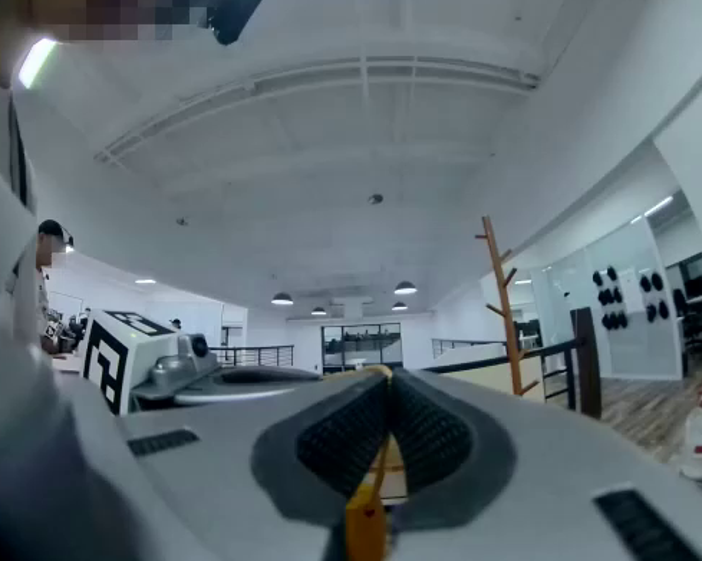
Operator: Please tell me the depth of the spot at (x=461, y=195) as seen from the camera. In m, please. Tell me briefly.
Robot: It's roughly 3.39 m from the lens.
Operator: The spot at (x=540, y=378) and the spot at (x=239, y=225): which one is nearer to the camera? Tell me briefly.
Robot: The spot at (x=540, y=378) is nearer the lens.
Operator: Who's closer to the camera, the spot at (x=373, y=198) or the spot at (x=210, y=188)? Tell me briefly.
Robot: The spot at (x=373, y=198) is nearer the lens.
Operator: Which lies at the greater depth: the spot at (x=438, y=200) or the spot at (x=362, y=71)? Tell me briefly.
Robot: The spot at (x=438, y=200), I'd say.
